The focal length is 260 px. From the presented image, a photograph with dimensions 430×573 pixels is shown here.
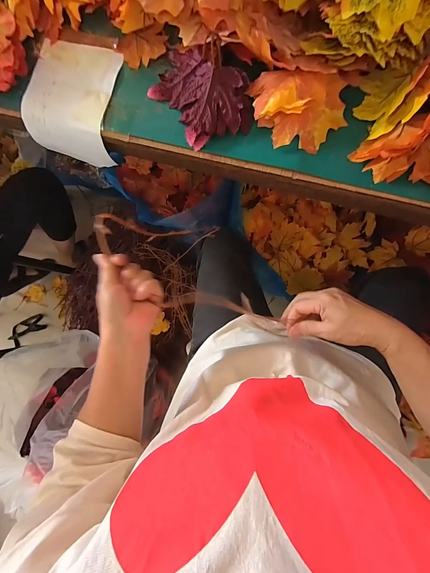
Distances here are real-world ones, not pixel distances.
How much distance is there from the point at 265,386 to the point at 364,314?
0.479 ft

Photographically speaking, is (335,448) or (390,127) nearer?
(335,448)

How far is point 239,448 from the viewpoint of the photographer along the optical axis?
204 mm

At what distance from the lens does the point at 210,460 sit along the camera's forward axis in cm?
19.9

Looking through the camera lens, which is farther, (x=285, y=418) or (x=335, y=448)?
(x=285, y=418)

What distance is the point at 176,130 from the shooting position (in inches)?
13.83

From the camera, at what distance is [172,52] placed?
0.345 m

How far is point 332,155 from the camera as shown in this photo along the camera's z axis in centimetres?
31.9

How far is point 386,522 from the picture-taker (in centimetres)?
16.2

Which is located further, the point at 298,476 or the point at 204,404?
the point at 204,404

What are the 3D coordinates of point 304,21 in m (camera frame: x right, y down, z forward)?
(0.108, -0.320, 0.315)

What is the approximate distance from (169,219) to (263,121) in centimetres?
51.0

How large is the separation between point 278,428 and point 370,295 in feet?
1.944

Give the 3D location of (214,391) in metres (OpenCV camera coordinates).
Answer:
(-0.001, 0.136, 0.337)

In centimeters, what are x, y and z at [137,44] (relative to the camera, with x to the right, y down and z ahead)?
(-11.0, -34.4, 36.9)

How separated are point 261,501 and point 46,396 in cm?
77.2

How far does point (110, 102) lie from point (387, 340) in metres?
0.482

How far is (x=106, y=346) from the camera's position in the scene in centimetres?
30.8

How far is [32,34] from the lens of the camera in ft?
1.305

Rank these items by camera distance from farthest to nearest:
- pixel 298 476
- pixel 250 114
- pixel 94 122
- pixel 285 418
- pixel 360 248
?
1. pixel 360 248
2. pixel 94 122
3. pixel 250 114
4. pixel 285 418
5. pixel 298 476

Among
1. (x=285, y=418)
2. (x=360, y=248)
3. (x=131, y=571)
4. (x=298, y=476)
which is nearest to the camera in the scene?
(x=131, y=571)

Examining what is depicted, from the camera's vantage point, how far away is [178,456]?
0.211 meters

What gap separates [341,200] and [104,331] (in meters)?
0.354
